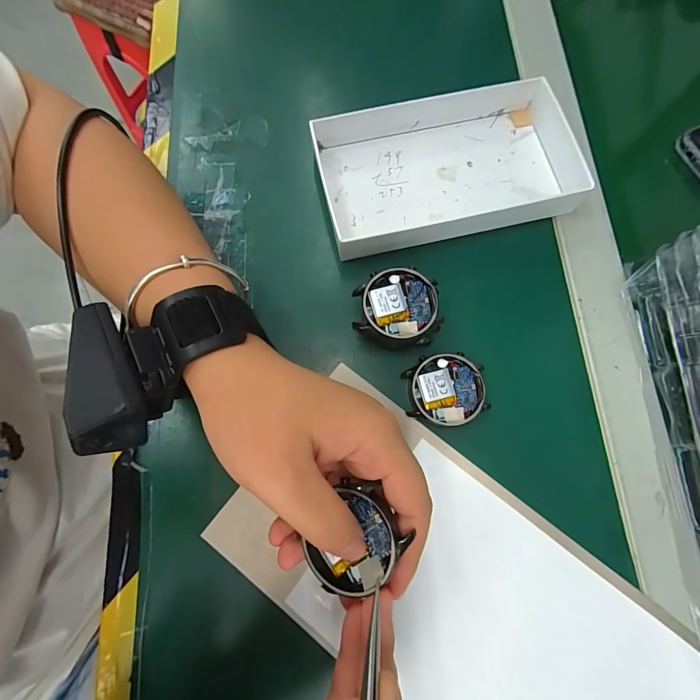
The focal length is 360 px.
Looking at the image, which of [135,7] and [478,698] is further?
[135,7]

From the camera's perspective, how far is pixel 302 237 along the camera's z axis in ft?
0.835

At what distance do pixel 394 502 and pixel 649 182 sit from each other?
94.3 cm

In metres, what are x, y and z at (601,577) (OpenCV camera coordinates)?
(0.144, 0.130, 0.204)

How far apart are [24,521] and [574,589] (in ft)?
1.164

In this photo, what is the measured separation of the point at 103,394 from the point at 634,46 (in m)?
0.857

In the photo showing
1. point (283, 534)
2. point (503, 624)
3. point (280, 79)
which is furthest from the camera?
point (280, 79)

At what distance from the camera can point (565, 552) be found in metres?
0.207

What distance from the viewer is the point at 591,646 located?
19.6 cm

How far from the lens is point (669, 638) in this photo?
19.5cm

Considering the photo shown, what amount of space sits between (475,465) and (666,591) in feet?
0.402

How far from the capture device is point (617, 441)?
222 mm

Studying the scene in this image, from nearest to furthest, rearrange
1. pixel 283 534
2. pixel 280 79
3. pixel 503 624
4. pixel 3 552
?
pixel 283 534 < pixel 503 624 < pixel 3 552 < pixel 280 79

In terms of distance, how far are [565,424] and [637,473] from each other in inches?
1.92

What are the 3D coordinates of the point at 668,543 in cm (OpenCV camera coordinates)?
(18.6, 11.2, 20.7)

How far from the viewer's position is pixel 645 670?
0.191 m

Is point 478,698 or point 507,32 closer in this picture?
point 478,698

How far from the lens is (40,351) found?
0.336 m

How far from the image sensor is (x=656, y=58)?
1.893ft

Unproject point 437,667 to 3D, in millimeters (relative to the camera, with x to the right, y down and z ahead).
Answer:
(47, 171, 191)

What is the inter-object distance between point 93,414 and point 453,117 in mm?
301

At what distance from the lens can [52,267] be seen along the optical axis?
47.8cm
